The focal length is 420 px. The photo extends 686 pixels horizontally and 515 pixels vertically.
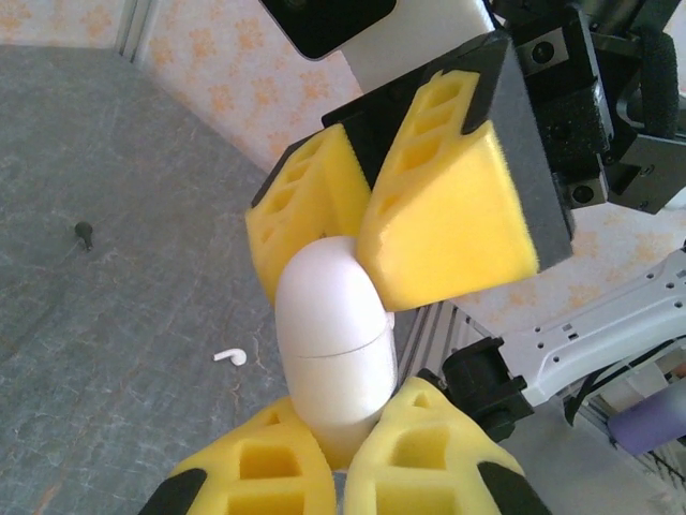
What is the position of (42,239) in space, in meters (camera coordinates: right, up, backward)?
(-0.288, 0.018, -0.407)

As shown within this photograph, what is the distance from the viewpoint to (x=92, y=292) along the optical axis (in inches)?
15.63

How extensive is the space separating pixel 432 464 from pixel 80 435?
1.083 ft

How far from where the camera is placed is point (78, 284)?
0.39m

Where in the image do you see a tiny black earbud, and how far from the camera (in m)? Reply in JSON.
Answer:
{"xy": [83, 230], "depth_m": 0.432}

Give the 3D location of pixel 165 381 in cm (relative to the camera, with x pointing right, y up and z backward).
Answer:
(-15.4, -11.0, -37.6)

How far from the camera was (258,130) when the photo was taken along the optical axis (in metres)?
0.77

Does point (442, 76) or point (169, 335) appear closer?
point (442, 76)

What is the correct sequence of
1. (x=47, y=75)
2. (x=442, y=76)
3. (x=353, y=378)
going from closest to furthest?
(x=353, y=378), (x=442, y=76), (x=47, y=75)

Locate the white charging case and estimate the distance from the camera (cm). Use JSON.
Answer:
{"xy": [332, 343], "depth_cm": 7.5}

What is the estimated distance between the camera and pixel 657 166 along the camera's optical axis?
199mm

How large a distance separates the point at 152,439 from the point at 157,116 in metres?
0.52

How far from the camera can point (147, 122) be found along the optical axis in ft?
2.11

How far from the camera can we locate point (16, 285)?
1.187 feet

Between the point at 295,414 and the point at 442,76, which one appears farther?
the point at 442,76

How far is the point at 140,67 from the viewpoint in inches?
31.08

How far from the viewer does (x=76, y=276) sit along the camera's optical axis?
1.311 feet

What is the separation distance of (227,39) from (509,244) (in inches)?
30.49

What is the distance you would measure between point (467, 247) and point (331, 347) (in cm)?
3.3
